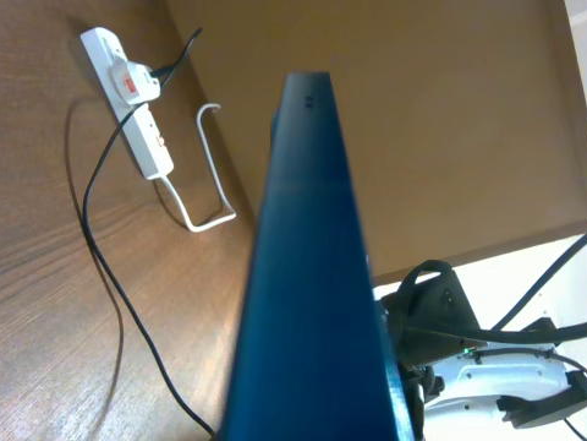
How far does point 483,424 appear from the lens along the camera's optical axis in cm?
45.0

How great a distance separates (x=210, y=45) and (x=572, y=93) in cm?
82.8

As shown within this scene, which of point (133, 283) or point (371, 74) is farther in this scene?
point (371, 74)

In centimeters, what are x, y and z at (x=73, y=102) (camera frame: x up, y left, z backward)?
(13.6, 25.3, -46.7)

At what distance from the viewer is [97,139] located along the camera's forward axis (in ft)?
1.598

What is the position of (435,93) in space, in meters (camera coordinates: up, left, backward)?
(0.289, -0.325, -0.888)

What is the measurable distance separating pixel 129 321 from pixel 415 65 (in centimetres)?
78.1

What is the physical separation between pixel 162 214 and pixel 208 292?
0.145 metres

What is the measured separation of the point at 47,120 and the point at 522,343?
53.8 cm

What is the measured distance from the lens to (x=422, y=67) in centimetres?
87.8

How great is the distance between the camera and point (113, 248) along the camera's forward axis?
0.451 meters

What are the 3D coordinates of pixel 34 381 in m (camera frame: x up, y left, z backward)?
(-0.124, 0.198, -0.311)

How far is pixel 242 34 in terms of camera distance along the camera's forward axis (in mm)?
914

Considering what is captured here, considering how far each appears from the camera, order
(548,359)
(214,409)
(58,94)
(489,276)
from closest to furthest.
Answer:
(548,359) < (58,94) < (214,409) < (489,276)

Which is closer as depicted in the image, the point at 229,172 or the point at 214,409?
the point at 214,409

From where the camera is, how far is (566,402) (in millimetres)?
398

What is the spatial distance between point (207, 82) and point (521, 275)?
265.1 cm

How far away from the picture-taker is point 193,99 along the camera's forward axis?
0.865 m

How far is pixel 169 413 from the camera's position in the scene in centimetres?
44.8

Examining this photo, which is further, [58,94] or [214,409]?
[214,409]

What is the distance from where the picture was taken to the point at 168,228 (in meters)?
0.578

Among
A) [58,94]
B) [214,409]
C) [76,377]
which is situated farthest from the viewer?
[214,409]

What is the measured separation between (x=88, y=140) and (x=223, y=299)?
327 millimetres
